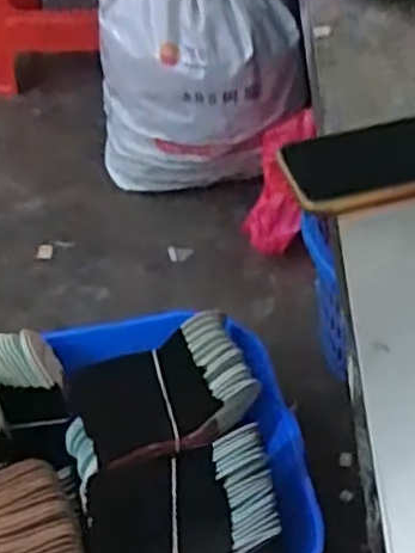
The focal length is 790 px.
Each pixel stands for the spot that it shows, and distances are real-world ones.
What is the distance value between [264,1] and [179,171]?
364 millimetres

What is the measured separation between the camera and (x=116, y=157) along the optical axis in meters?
1.73

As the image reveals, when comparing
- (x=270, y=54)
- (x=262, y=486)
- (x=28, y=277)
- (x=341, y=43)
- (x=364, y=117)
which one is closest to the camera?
(x=364, y=117)

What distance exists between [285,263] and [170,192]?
31.7 cm

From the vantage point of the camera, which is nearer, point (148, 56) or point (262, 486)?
point (262, 486)

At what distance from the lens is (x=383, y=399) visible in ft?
1.43

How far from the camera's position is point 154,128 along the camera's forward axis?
1.61 m

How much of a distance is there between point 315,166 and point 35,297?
1005 millimetres

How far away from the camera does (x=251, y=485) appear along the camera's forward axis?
93.7cm

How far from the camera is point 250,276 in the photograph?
1523 millimetres

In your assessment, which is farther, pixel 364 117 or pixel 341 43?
pixel 341 43

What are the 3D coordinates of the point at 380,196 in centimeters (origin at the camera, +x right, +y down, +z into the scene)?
(12.1, -5.5, 55.9)

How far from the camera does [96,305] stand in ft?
4.94

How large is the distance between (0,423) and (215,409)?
1.007 feet

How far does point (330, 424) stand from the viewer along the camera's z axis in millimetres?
1233

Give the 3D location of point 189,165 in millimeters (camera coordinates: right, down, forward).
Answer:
(-31, -213, 1641)

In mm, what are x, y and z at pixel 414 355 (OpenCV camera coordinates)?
(121, 46, 455)

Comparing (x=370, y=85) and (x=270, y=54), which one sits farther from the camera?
(x=270, y=54)

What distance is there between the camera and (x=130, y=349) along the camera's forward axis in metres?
1.20

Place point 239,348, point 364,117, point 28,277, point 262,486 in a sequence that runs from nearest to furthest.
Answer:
point 364,117, point 262,486, point 239,348, point 28,277

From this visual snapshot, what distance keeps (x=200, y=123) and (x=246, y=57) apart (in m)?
0.16

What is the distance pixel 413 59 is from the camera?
660 mm

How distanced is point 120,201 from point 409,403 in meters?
1.33
